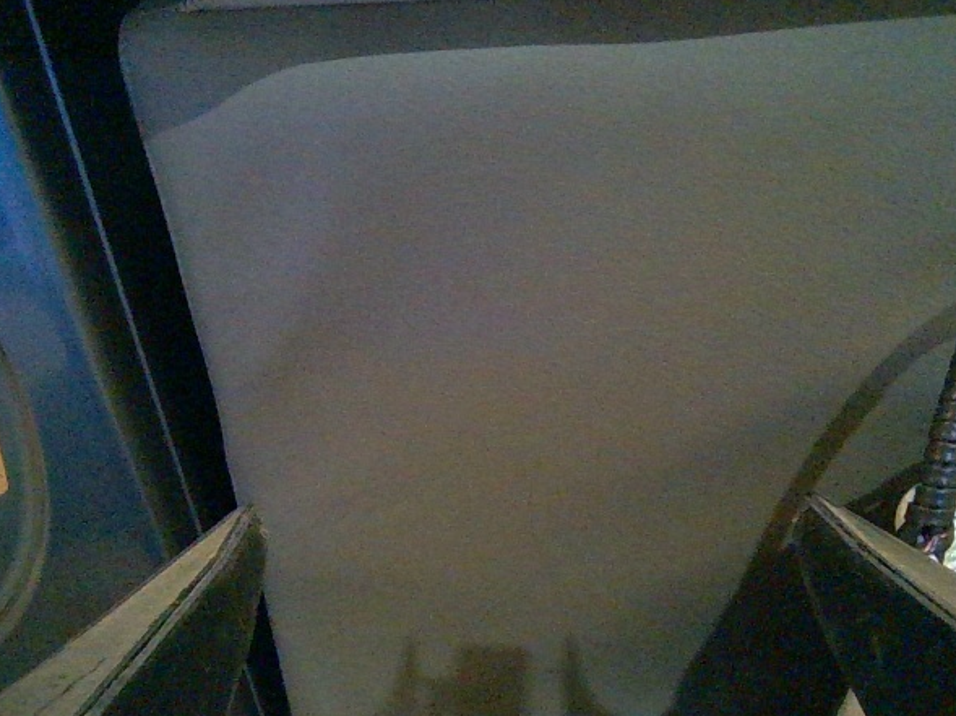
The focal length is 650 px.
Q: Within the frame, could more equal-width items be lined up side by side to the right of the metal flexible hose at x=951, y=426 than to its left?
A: no
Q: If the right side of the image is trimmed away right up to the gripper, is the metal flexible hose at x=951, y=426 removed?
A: yes
